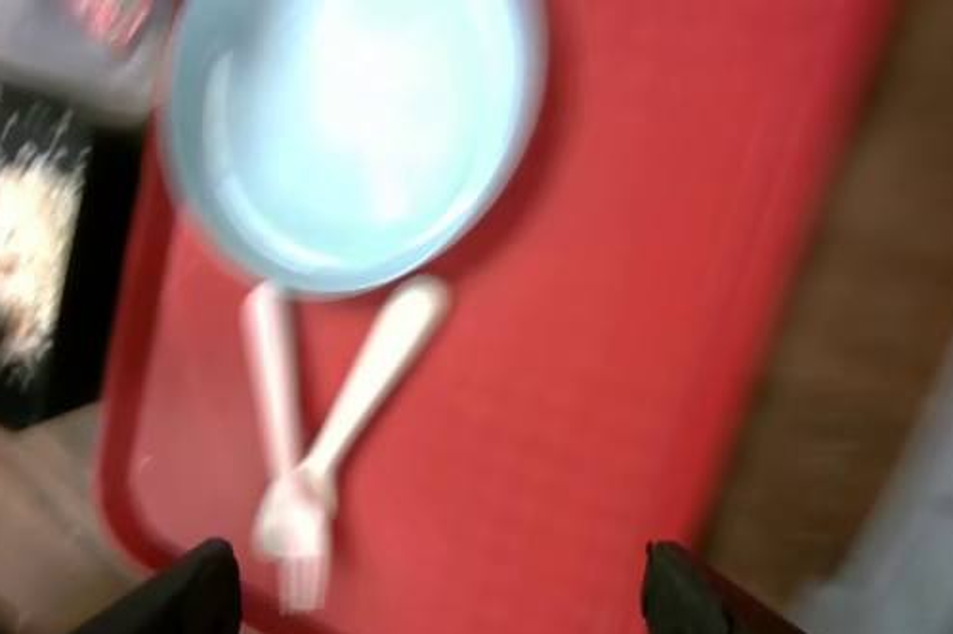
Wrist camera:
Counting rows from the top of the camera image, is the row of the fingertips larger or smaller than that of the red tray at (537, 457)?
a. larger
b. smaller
a
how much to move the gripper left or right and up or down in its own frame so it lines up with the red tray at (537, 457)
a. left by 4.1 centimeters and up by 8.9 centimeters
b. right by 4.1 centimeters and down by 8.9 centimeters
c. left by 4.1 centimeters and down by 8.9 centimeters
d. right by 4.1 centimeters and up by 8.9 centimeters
b
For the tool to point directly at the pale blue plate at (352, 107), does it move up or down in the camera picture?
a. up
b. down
a
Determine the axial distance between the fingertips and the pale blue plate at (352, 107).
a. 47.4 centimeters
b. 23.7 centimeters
b
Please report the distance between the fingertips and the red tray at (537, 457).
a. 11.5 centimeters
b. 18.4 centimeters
b
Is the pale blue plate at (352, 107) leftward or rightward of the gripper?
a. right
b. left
b
